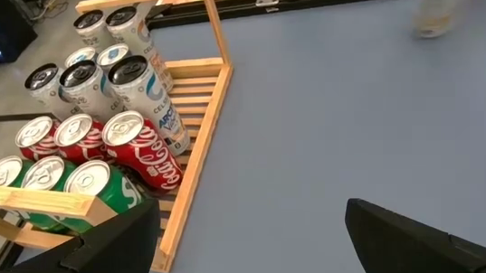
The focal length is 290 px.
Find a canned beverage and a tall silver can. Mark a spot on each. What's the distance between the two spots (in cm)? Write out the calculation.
Canned beverage: pixel (142, 93), depth ≈ 34.6 cm
Tall silver can: pixel (90, 23), depth ≈ 46.0 cm
Gap across the image ≈ 18.0 cm
Depth gap = 46.0 - 34.6 = 11.4 cm
Distance = sqrt(gap across the image^2 + depth gap^2) = sqrt(18.0^2 + 11.4^2) = 21.3 cm
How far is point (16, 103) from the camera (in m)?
2.507
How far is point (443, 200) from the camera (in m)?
0.328
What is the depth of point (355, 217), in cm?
10.0
